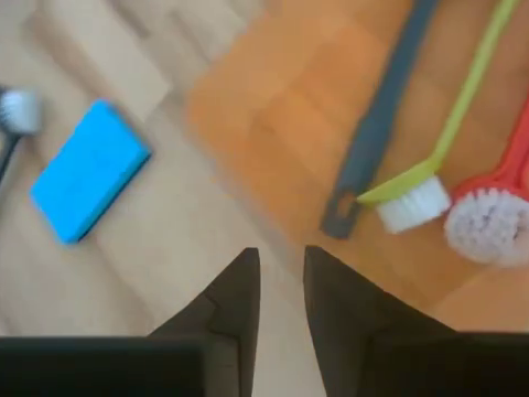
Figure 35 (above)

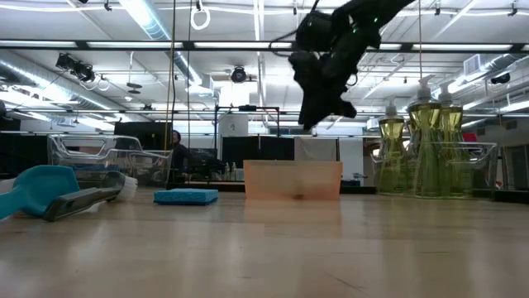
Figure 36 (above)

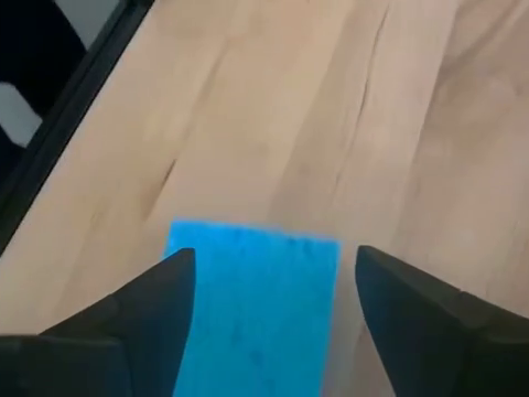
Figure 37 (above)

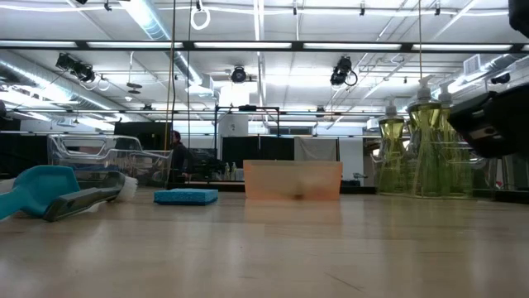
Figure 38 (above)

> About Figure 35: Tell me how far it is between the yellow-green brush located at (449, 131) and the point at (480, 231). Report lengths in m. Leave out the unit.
0.058
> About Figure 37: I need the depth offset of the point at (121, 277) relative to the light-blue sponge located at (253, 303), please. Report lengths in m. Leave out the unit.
0.025
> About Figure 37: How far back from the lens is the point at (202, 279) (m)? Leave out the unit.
0.120
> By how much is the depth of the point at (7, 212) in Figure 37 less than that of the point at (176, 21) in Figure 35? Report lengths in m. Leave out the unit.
0.119
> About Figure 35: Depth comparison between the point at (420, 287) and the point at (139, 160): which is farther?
point at (139, 160)
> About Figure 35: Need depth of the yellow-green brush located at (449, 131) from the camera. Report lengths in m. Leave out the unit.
0.199
